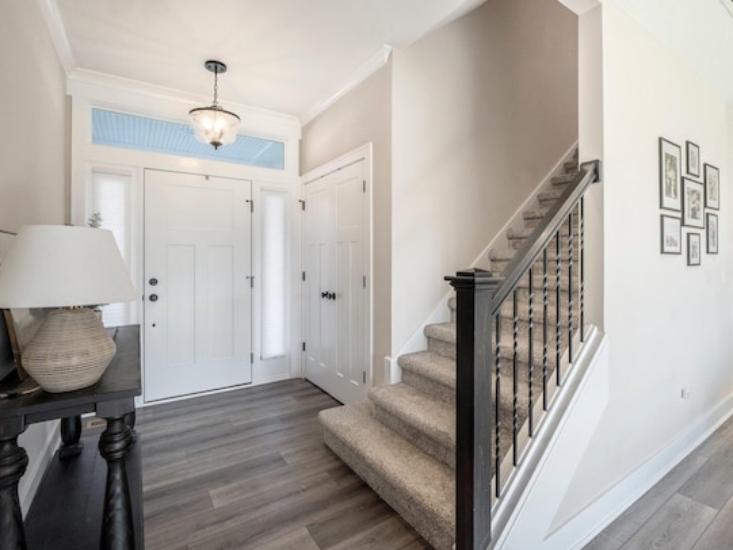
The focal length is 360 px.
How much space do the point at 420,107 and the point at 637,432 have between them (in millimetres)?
2549

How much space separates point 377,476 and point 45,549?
142 centimetres

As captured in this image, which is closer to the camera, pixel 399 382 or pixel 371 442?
pixel 371 442

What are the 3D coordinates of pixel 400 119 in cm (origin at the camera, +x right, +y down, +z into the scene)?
(25, -114, 262)

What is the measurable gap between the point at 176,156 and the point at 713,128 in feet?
14.4

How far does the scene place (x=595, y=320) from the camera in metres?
1.78

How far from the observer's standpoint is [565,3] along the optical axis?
5.96 feet

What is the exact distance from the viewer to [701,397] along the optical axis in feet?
8.44

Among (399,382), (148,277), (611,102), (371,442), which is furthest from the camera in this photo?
(148,277)

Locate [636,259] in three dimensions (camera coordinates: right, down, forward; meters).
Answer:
(1.47, -0.09, 1.93)

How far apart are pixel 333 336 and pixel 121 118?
104 inches

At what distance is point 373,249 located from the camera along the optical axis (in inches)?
111

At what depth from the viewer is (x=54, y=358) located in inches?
46.0

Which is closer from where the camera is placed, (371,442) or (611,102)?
(611,102)

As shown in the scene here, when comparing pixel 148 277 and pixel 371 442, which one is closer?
pixel 371 442

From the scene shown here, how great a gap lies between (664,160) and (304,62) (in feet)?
8.41

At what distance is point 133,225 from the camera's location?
313 centimetres

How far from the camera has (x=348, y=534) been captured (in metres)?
1.74

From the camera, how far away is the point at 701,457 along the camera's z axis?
7.89ft

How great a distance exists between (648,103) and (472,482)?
227 cm

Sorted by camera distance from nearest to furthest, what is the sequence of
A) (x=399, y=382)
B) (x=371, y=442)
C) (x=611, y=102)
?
(x=611, y=102) → (x=371, y=442) → (x=399, y=382)

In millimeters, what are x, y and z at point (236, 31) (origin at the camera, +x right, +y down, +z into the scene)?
(-864, -1621, 2388)

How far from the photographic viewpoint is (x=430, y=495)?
1687 millimetres
